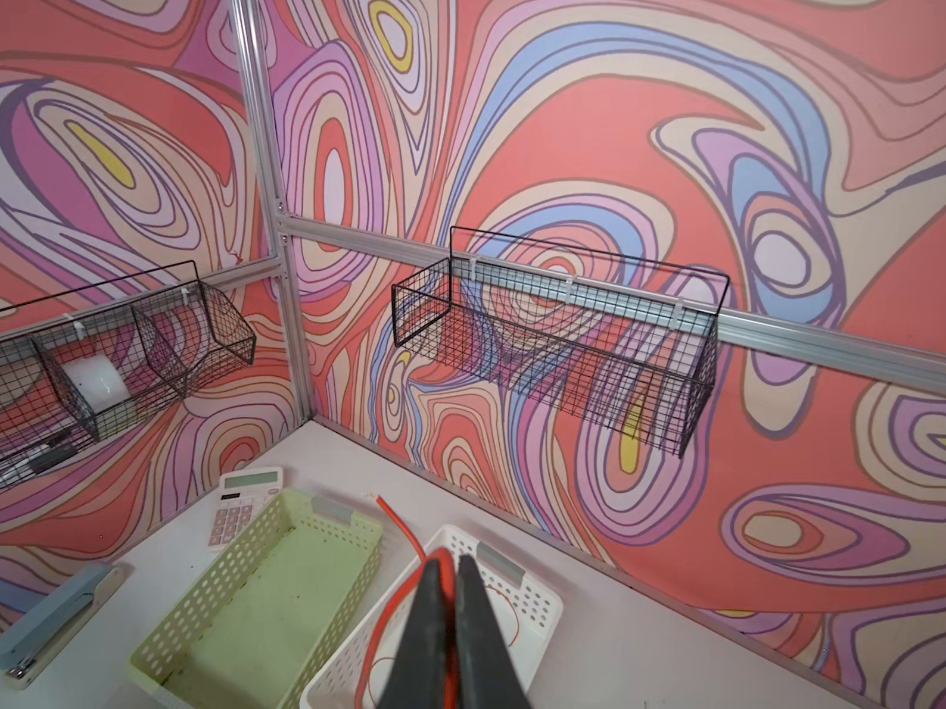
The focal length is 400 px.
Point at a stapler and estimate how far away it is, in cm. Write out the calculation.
Position in the image: (36, 638)
Edge pixels: (40, 601), (74, 635)
Size in pixels = √((74 − 40)² + (635 − 601)²) = 48 px
Real size ≈ 6.7 cm
Depth = focal length × real size / size in pixels = 400 × 6.7 / 48 = 55.8 cm
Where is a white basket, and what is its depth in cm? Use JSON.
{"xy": [524, 603], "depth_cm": 59.6}
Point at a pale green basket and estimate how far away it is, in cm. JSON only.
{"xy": [254, 628], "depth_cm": 59.3}
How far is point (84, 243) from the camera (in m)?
0.598
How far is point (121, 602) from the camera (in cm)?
62.3
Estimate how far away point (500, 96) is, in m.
0.548
